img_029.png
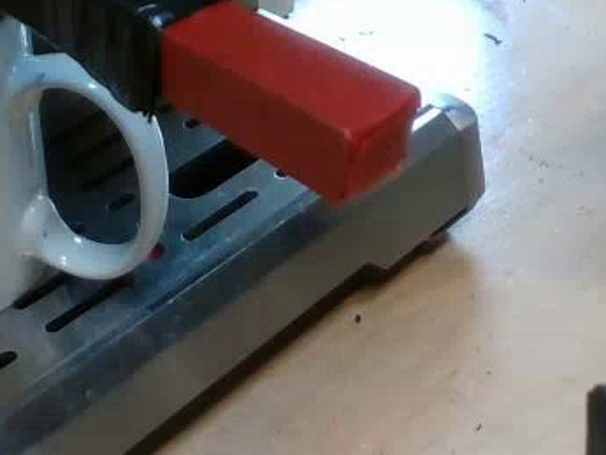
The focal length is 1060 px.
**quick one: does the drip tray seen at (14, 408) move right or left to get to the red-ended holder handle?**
Right

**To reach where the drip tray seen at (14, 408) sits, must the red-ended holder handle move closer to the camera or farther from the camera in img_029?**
Farther

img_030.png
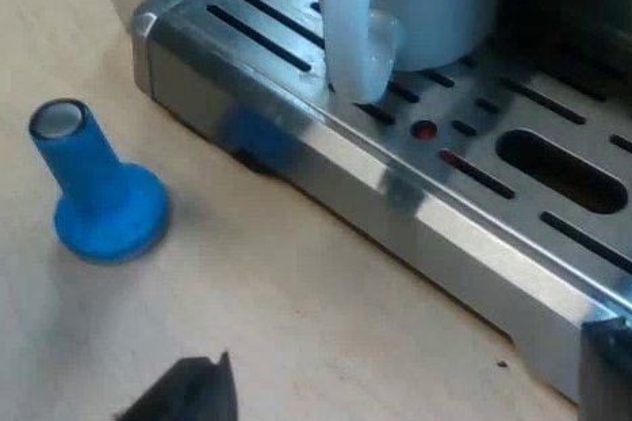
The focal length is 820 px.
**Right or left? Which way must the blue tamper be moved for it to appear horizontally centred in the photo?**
Right

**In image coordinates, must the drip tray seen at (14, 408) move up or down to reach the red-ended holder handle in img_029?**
Up

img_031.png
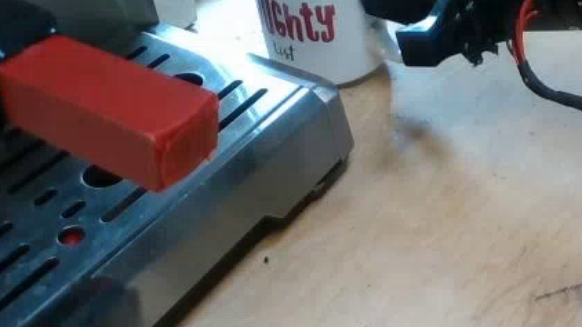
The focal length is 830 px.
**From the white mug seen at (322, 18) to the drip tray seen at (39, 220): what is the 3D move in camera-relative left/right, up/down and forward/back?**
102 mm left, 106 mm down, 144 mm back

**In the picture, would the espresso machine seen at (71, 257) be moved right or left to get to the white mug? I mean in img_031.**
Right

